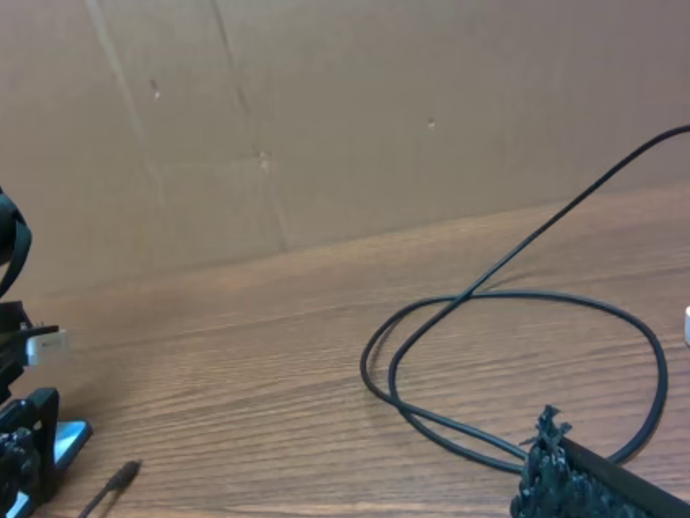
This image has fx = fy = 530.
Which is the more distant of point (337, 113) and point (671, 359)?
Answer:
point (337, 113)
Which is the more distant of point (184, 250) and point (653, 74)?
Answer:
point (184, 250)
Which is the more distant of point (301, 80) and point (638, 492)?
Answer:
point (301, 80)
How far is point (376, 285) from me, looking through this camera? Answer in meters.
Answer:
0.528 m
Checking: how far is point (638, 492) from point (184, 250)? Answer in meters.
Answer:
0.650 m
